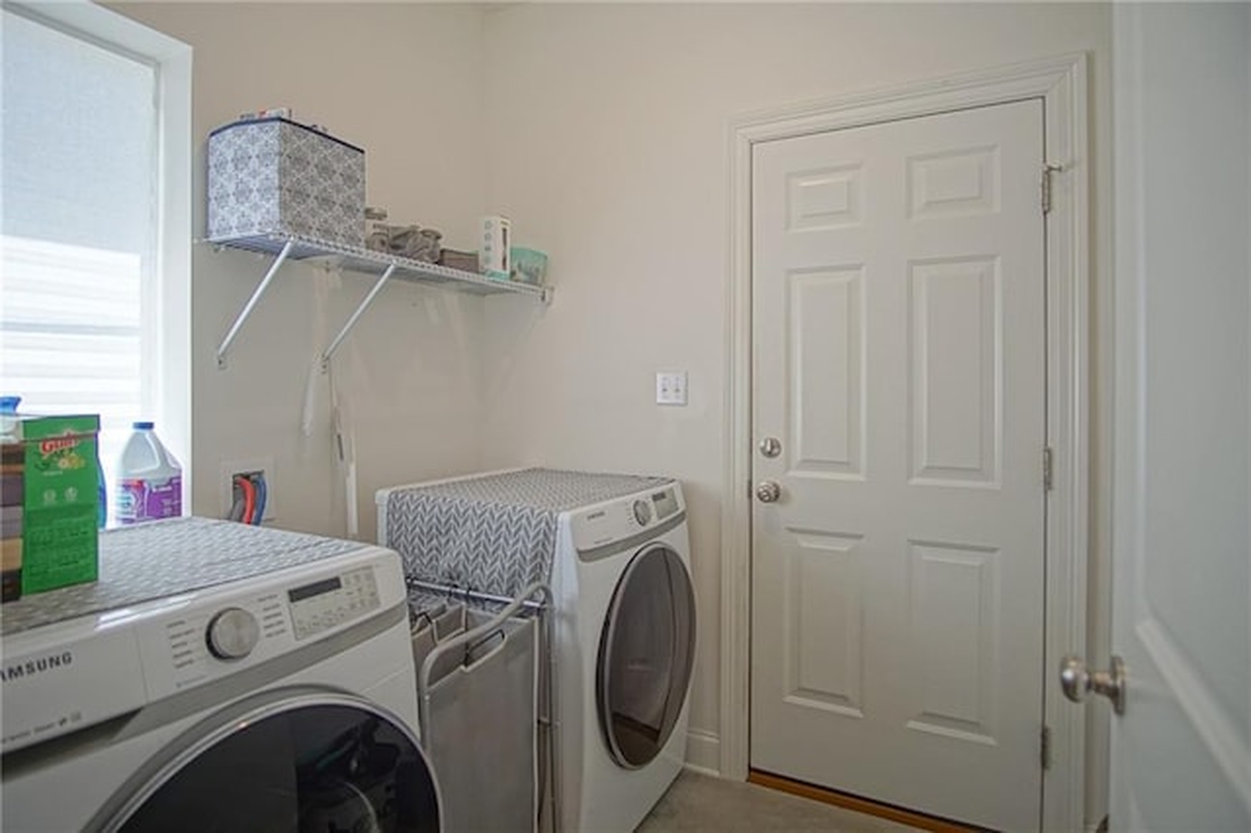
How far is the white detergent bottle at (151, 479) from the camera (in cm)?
149.2
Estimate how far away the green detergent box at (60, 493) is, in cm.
93.9
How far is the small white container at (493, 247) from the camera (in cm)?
216.4
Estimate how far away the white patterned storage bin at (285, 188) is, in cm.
155.6
